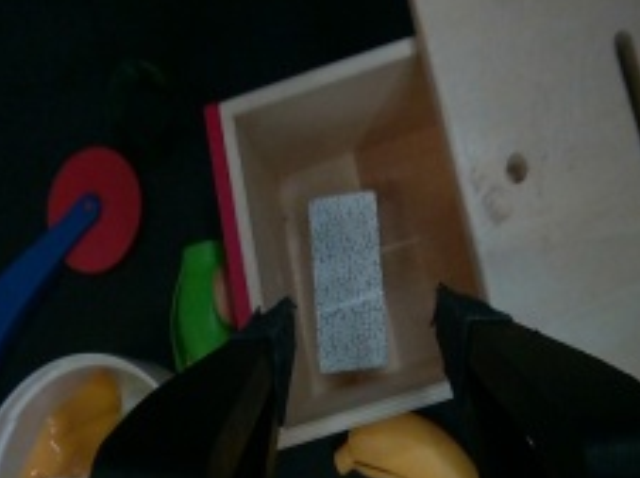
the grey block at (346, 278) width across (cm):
3.5
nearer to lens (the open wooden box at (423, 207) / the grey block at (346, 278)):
grey block
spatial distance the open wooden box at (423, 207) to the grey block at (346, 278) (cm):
6.9
